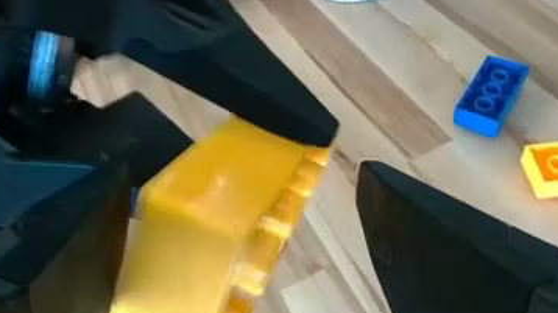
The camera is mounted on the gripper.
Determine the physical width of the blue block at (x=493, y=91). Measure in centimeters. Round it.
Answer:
3 cm
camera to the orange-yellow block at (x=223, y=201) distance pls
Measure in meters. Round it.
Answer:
0.11 m
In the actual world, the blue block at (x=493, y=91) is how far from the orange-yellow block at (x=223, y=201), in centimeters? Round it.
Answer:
35 cm
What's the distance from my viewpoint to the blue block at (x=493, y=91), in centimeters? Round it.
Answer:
39 cm
